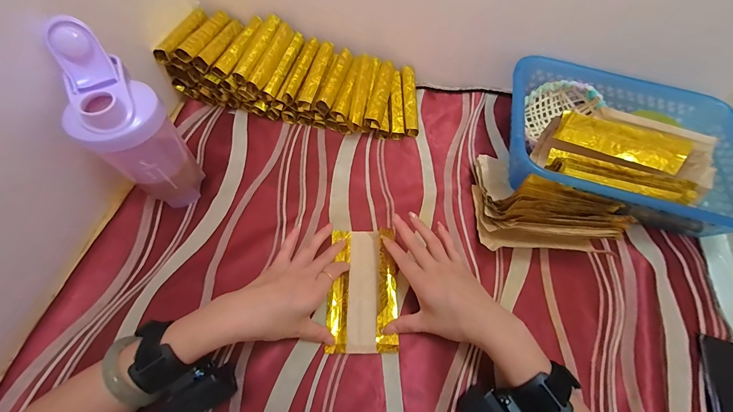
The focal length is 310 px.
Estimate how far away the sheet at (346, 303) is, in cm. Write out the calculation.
Opposite edges: (358, 232), (361, 354)
True size ≈ 15.0 cm
Size in the image = √((361 - 358)² + (354 - 232)²) = 122 px
Distance from the camera = focal length × true size / size in the image = 310 × 15.0 / 122 = 38.1 cm
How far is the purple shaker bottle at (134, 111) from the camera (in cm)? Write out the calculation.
Opposite edges: (46, 45), (200, 195)
True size ≈ 25.4 cm
Size in the image = √((200 - 46)² + (195 - 45)²) = 215 px
Distance from the camera = focal length × true size / size in the image = 310 × 25.4 / 215 = 36.6 cm
